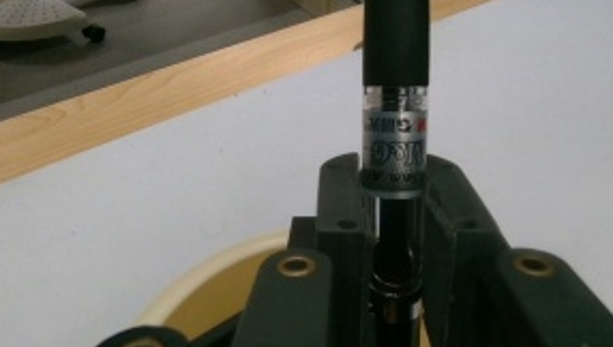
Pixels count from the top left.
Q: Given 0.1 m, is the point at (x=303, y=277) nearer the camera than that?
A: yep
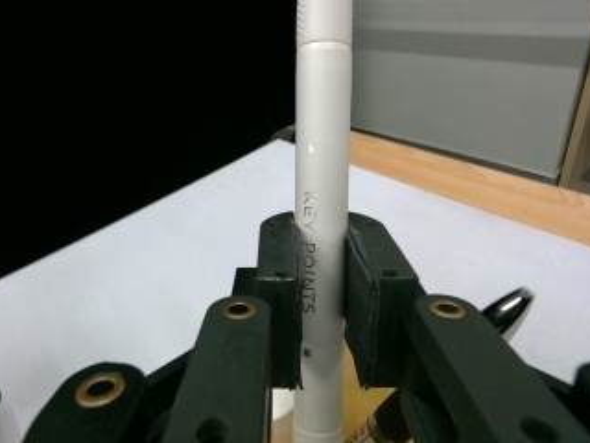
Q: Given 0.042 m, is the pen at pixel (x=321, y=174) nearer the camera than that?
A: nope
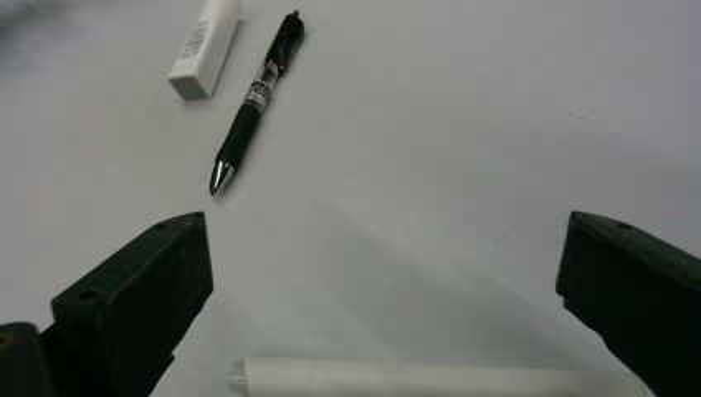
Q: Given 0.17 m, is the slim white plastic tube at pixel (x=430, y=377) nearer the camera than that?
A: yep
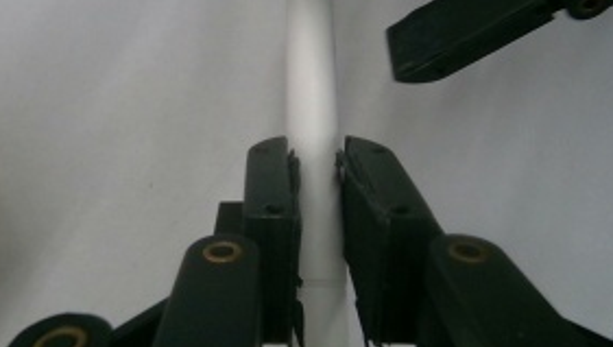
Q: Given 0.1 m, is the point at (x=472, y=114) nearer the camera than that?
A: nope
